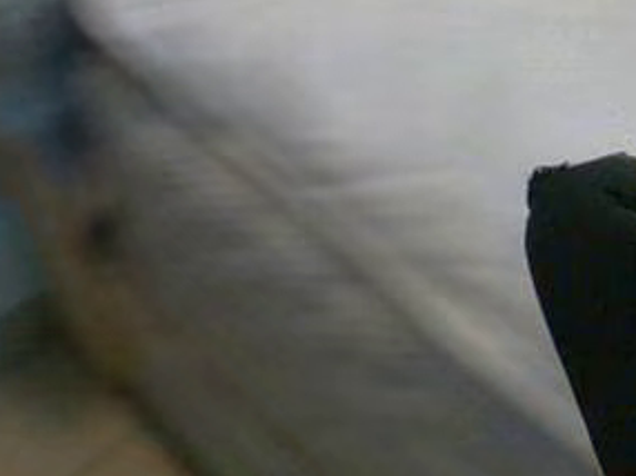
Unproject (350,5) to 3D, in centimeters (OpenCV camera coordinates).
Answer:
(2.1, -14.6, 57.4)

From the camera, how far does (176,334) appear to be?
835mm

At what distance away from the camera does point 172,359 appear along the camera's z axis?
867 mm

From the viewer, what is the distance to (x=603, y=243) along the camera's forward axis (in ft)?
0.296

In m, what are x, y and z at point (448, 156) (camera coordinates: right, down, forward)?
(0.068, -0.044, 0.505)

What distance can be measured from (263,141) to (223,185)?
59 millimetres

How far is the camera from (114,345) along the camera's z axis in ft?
3.200

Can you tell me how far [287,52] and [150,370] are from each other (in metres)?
0.466

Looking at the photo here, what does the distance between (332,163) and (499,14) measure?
0.433 ft

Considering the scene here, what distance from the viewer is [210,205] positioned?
63.7cm

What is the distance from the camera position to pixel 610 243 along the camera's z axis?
0.089m

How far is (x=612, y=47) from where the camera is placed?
520mm

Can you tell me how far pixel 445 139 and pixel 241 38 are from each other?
0.519ft

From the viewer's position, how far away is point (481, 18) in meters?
0.546

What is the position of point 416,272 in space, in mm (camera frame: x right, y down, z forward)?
(51, 17, 509)

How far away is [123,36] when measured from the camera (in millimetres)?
630
